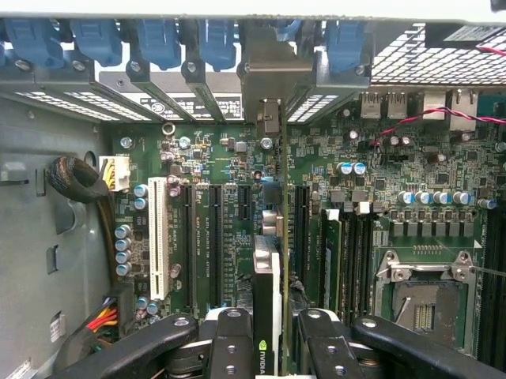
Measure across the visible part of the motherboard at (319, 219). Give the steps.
Real size ≈ 27.3 cm
Edges: (116, 204), (485, 233)
Size in pixels = √((485 − 116)² + (233 − 204)²) = 370 px
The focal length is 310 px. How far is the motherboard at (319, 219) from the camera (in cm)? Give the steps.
Depth = focal length × real size / size in pixels = 310 × 27.3 / 370 = 22.9 cm
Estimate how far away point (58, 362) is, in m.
0.167
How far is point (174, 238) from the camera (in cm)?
22.7
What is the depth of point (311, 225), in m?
0.228
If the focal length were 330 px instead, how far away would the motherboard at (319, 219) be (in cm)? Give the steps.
Depth = focal length × real size / size in pixels = 330 × 27.3 / 370 = 24.3 cm
